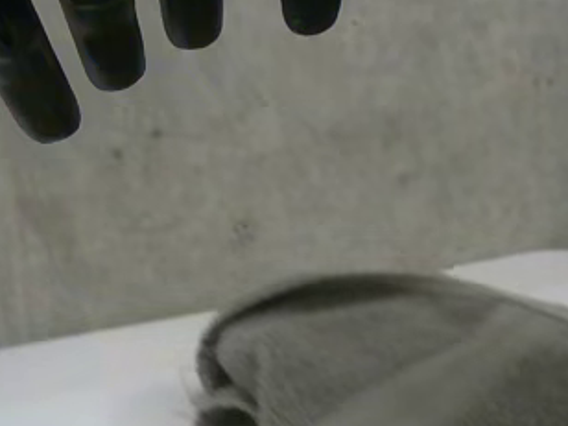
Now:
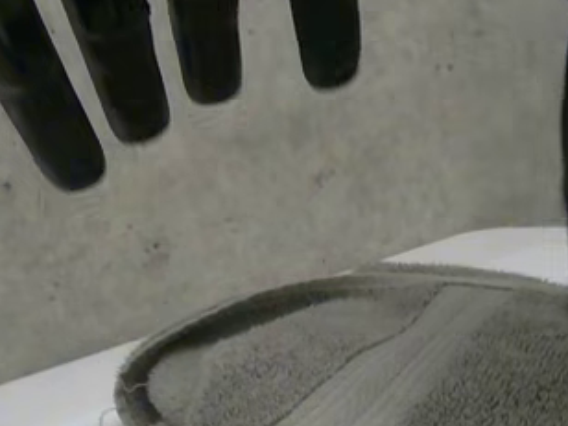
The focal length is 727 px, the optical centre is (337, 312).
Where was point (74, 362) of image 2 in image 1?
[155, 322]
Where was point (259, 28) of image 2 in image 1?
[368, 30]
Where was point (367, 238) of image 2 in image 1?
[444, 243]
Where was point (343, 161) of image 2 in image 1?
[431, 165]
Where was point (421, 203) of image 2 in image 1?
[501, 215]
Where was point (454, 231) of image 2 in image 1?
[530, 246]
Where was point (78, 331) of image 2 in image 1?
[162, 294]
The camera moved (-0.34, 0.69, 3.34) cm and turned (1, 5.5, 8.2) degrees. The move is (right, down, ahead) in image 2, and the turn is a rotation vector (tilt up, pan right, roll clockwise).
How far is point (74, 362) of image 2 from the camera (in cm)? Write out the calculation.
In image 1: (155, 322)
Lens distortion: small
Without the rotation = (155, 322) rotated by (-1, -5.5, -8.2) degrees = (83, 367)
Shift in x = 83 - 74 = 9 px, too small to triangulate
Depth ≈ 61.0 cm
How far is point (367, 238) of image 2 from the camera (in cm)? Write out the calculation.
In image 1: (444, 243)
Lens distortion: small
Without the rotation = (444, 243) rotated by (-1, -5.5, -8.2) degrees = (364, 247)
Shift in y = 247 - 238 = 9 px, too small to triangulate
Depth ≈ 82.6 cm
